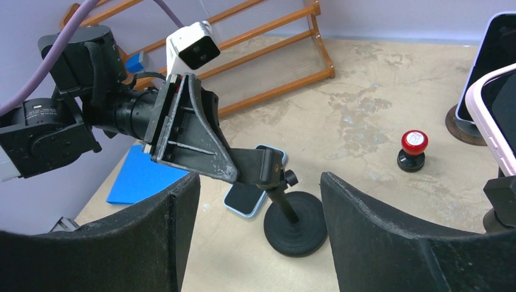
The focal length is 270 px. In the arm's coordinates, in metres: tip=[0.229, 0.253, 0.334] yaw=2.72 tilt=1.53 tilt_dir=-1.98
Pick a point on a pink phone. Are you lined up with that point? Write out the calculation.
Pink phone: at (491, 92)
Where the gripper would land, going straight down: (337, 280)
Offset right in the picture: about 0.129 m
Offset up in the picture: about 0.030 m
Picture right, in the arm's axes = (cos(yaw), sin(yaw)) = (cos(2.72), sin(2.72)) = (-0.912, 0.409)
Picture up, in the arm's axes = (-sin(yaw), cos(yaw)) = (-0.409, -0.912)
Move = offset right * picture right + offset up * picture up = 0.129 * (-0.912, 0.409) + 0.030 * (-0.409, -0.912) = (-0.130, 0.025) m
Goal = tip + move = (0.229, 0.253) + (-0.130, 0.025) = (0.099, 0.278) m
Length of the move = sqrt((-0.130)^2 + 0.025^2) = 0.132 m
Lined up (within 0.02 m)? 0.132 >= 0.02, so no
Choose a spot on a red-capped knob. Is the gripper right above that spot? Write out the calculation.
Red-capped knob: at (414, 139)
Where the gripper would land, going straight down: (337, 280)
Offset right in the picture: about 0.152 m
Offset up in the picture: about 0.167 m
Picture right, in the arm's axes = (cos(yaw), sin(yaw)) = (cos(2.72), sin(2.72)) = (-0.912, 0.409)
Picture up, in the arm's axes = (-sin(yaw), cos(yaw)) = (-0.409, -0.912)
Move = offset right * picture right + offset up * picture up = 0.152 * (-0.912, 0.409) + 0.167 * (-0.409, -0.912) = (-0.207, -0.090) m
Goal = tip + move = (0.229, 0.253) + (-0.207, -0.090) = (0.022, 0.163) m
Length of the move = sqrt((-0.207)^2 + (-0.090)^2) = 0.226 m
Lined up (within 0.02 m)? 0.226 >= 0.02, so no
